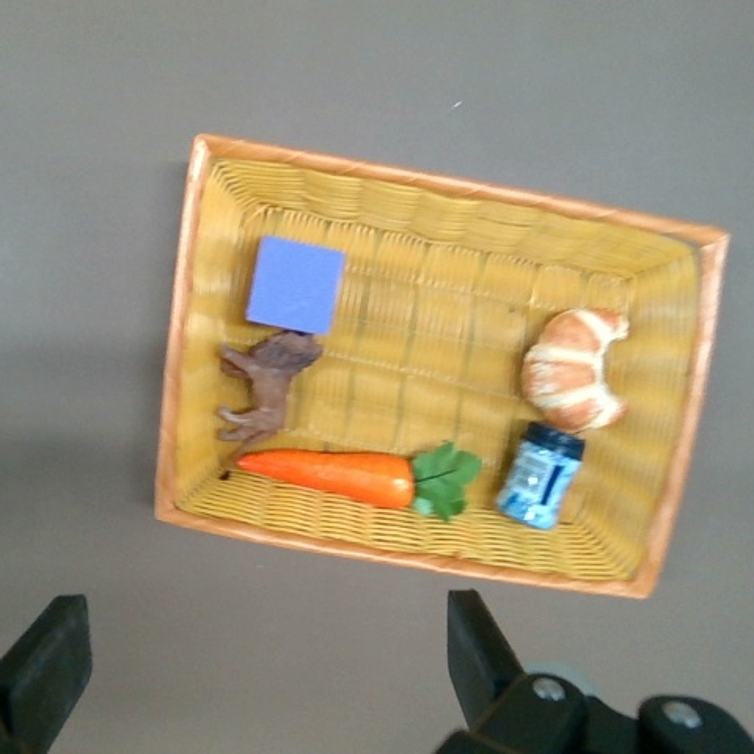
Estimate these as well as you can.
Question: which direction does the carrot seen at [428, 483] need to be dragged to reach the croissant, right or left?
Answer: right

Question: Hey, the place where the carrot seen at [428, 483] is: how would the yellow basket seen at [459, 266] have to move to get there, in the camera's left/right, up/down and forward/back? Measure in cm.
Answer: 2.7 cm to the left, then 17.4 cm down, then 0.7 cm back

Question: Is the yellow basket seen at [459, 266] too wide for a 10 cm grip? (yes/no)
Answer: yes

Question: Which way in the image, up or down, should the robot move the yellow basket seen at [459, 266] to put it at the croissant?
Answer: down

